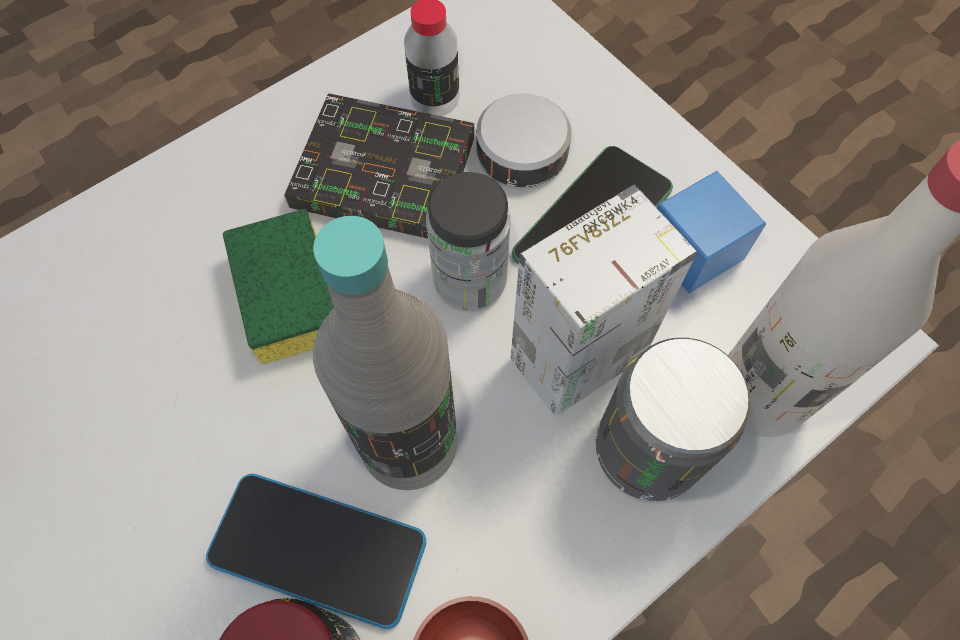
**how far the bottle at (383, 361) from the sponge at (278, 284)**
around 256 millimeters

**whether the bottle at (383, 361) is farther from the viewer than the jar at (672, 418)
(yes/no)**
no

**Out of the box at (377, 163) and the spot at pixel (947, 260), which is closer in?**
the box at (377, 163)

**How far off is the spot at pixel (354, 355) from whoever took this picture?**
around 392 millimeters

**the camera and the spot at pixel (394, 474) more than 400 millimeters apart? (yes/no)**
yes

